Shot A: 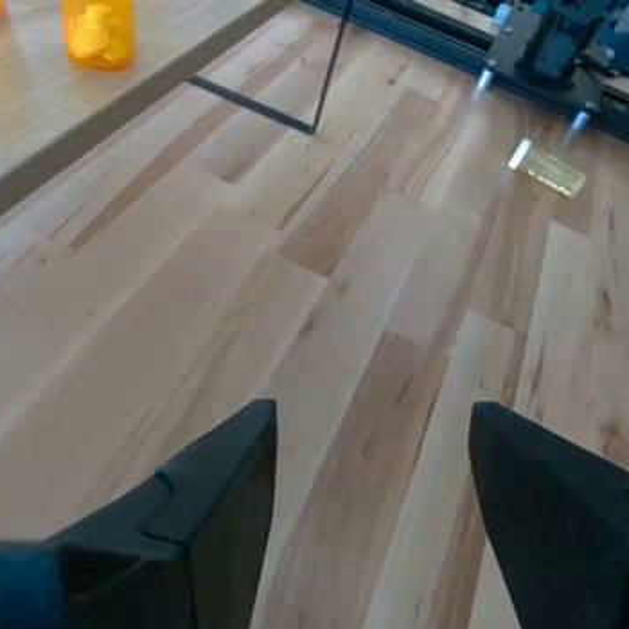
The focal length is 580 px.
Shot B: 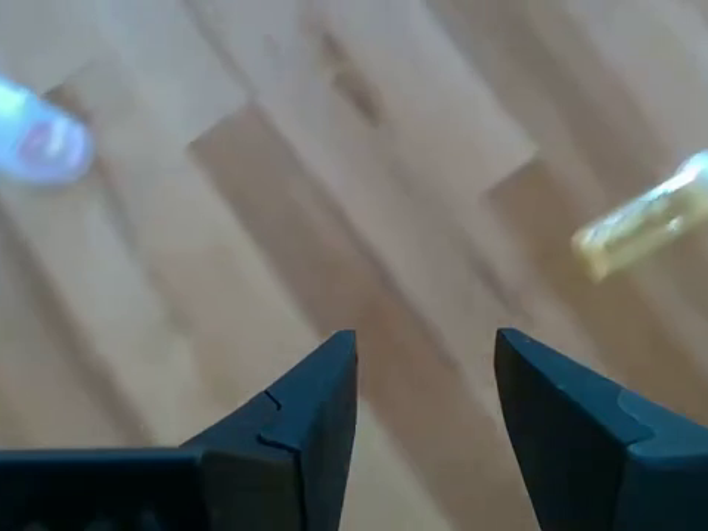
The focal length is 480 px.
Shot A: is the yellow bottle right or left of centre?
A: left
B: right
A
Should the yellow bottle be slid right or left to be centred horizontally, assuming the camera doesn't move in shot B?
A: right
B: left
B
